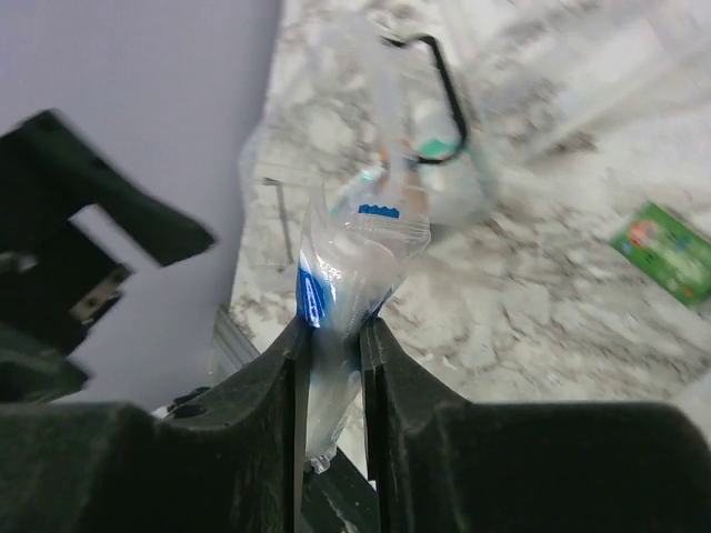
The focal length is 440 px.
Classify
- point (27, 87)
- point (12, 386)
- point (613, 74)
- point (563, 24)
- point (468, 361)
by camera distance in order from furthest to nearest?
1. point (27, 87)
2. point (468, 361)
3. point (563, 24)
4. point (613, 74)
5. point (12, 386)

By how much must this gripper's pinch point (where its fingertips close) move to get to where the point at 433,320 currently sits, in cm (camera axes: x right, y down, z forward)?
(7.8, 3.0, 25.9)

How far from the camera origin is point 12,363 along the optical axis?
16.8cm

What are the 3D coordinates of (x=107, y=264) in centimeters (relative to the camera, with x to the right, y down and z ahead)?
(-14.4, -0.2, 24.9)

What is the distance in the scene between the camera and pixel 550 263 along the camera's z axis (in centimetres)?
32.0

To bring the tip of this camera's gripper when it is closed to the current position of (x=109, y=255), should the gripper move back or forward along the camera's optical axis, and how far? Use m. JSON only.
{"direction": "forward", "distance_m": 0.102}

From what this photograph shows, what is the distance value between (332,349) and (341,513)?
17.82 inches

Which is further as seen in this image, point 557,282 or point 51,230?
point 557,282

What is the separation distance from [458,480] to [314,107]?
0.605 meters

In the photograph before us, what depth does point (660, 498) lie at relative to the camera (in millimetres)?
30

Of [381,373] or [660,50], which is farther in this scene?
[660,50]

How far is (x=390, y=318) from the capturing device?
0.454 m

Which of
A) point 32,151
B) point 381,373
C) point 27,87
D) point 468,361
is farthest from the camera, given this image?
point 27,87

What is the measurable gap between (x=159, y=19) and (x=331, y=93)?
0.286 m

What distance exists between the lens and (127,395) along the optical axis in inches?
31.02

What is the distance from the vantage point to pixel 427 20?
42.6 centimetres

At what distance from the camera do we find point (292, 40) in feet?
2.110

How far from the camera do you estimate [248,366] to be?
0.320 feet

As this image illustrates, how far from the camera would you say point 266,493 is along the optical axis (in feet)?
0.214

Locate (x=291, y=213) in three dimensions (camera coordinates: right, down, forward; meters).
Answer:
(-0.093, -0.077, 0.620)

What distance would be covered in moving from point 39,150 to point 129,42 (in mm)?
484

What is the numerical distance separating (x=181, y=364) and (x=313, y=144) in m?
0.508

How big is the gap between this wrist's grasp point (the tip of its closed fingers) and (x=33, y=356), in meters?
0.114

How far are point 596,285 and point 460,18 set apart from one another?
10.53 inches

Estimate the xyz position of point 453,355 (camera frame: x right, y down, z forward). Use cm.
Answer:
(8.5, 7.7, 38.8)

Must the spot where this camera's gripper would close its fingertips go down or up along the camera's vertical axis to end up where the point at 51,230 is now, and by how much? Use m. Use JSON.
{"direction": "up", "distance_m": 0.038}

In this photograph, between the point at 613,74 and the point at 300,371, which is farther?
the point at 613,74
